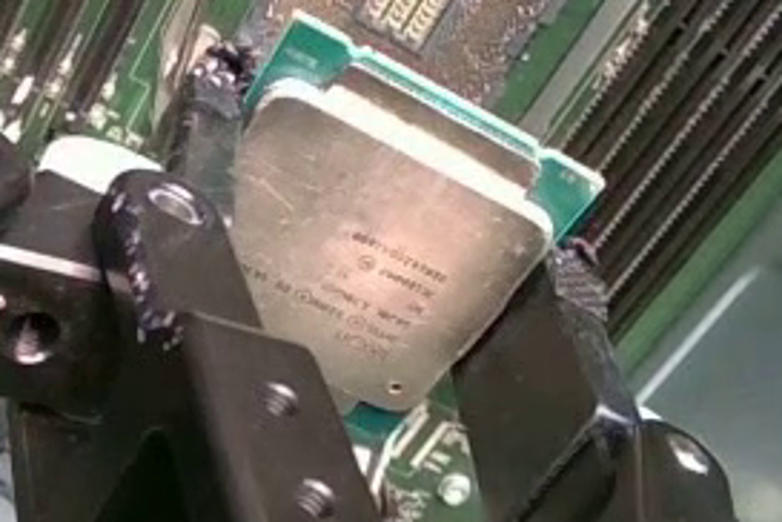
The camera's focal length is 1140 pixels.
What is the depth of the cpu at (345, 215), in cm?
15.4
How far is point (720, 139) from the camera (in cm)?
22.8
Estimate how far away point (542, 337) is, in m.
0.142
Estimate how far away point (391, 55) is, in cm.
22.1
